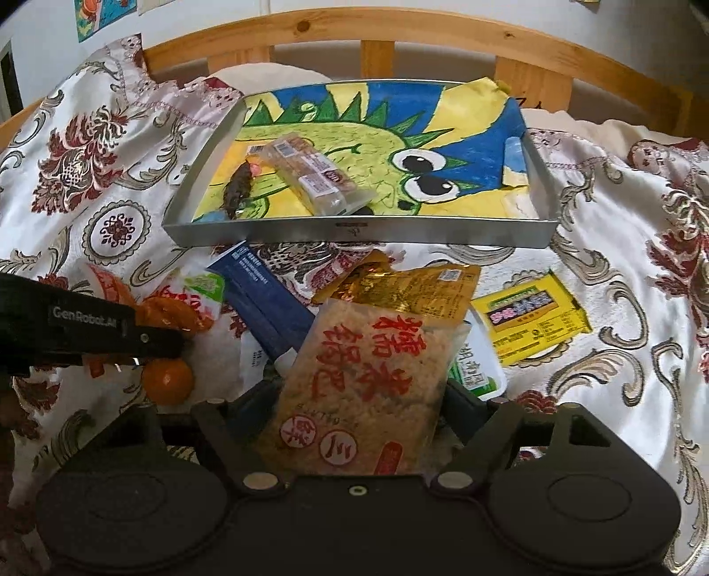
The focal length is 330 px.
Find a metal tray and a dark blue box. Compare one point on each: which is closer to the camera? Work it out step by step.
Metal tray: at (355, 231), depth ≈ 25.3 cm
Dark blue box: at (266, 293), depth ≈ 22.1 cm
Compare the depths: 22.1 < 25.3
Closer: dark blue box
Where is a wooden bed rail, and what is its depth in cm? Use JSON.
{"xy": [377, 49], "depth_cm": 35.6}
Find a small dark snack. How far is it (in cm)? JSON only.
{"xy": [237, 188], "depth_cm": 30.8}
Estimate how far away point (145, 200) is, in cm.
29.6
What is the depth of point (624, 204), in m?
0.23
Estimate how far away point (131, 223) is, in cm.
28.0
